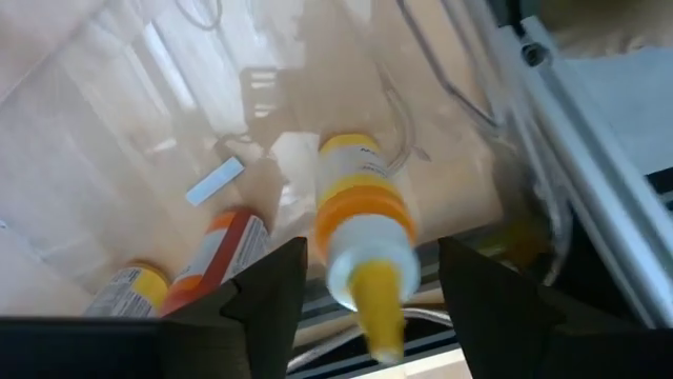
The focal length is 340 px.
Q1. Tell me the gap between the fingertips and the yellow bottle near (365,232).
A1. 0.6 inches

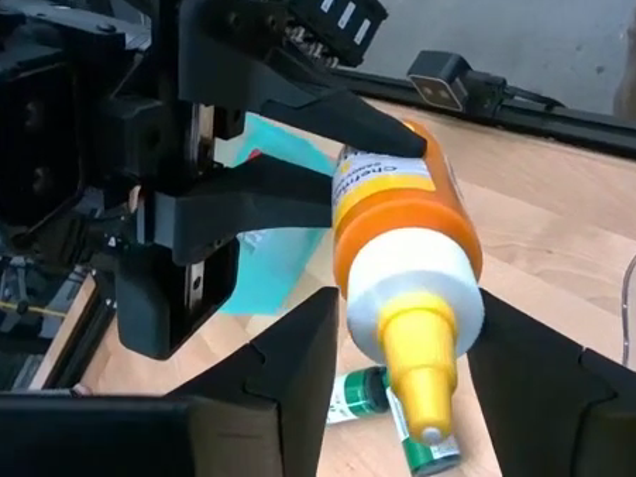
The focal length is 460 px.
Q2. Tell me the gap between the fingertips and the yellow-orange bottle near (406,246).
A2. 0.7 inches

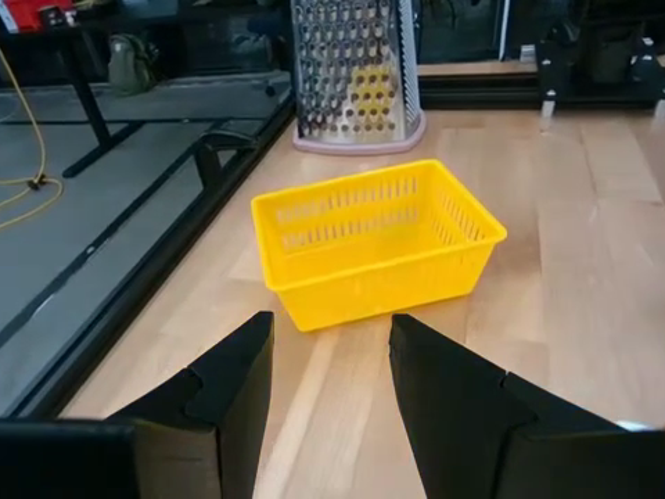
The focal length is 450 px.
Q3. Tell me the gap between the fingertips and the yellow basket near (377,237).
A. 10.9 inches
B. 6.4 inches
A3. A

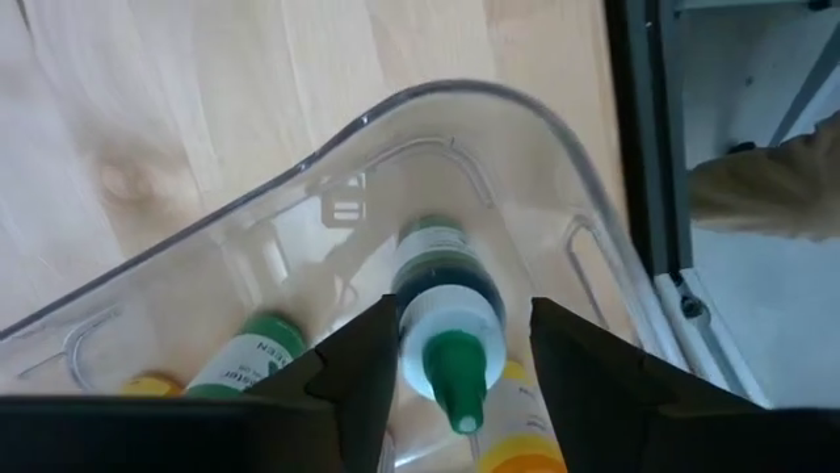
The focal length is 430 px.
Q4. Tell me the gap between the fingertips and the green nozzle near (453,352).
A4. 0.7 inches

